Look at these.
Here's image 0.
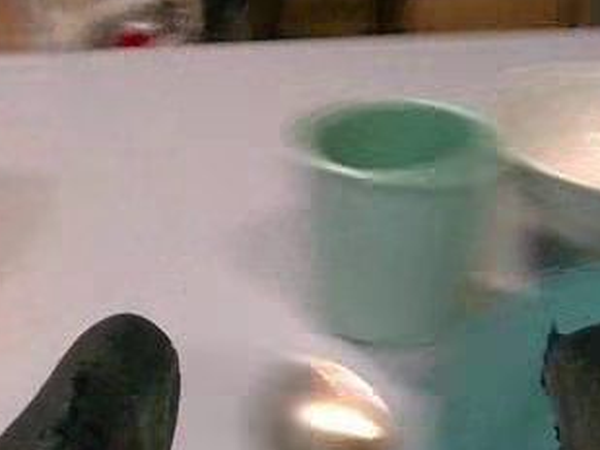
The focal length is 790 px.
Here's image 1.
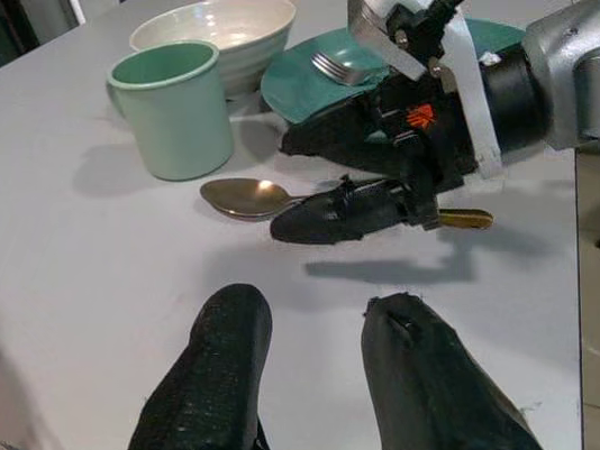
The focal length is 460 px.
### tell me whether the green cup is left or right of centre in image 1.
Left

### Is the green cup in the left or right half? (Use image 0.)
Right

